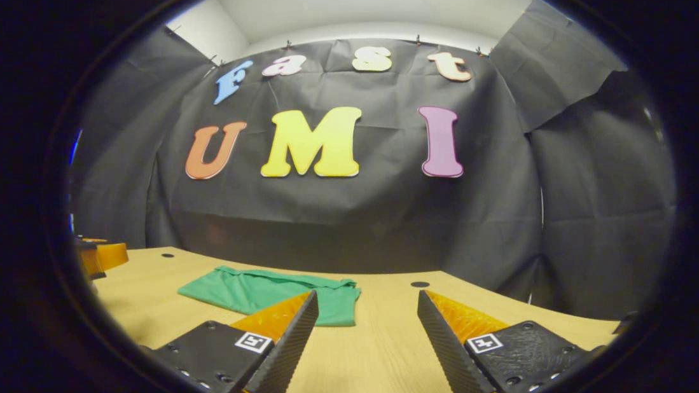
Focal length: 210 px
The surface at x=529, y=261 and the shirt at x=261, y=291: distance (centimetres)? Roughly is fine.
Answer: roughly 89 cm
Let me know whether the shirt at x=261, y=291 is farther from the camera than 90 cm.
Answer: no
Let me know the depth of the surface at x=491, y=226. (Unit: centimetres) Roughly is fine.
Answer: Depth: 58 cm.
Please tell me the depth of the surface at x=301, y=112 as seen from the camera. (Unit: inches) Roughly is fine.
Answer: Close to 29 in.
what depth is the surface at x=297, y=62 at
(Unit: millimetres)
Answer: Around 837 mm.
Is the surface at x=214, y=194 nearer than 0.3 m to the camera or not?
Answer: no
